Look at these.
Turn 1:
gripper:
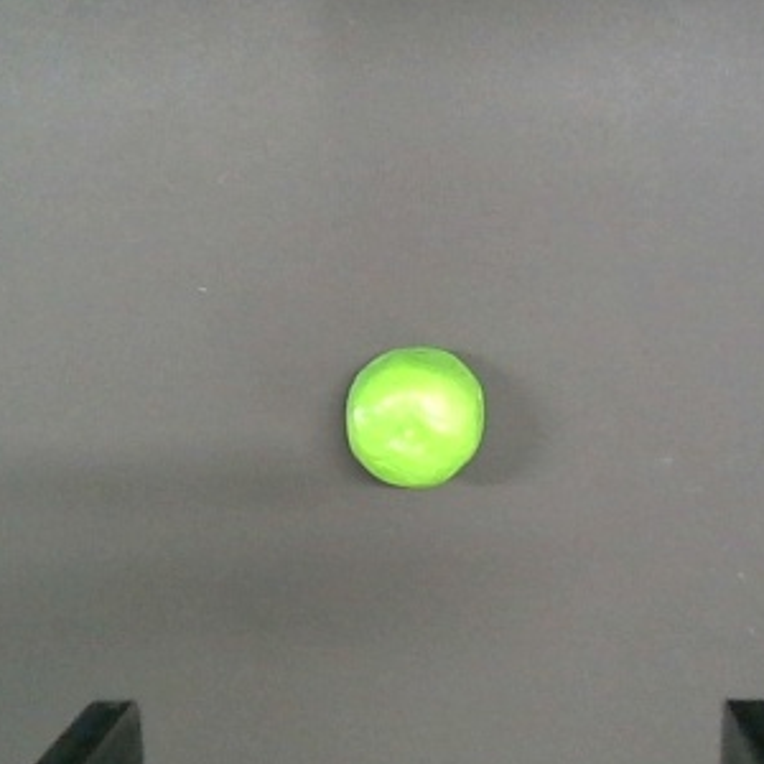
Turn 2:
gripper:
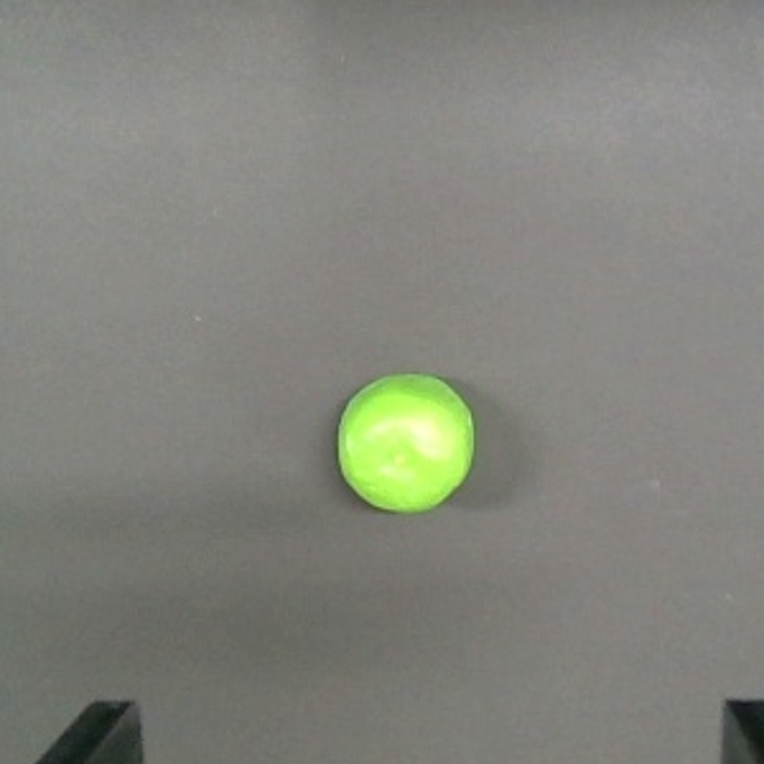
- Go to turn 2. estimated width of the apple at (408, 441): 3 in
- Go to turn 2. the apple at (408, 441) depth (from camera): 21 in
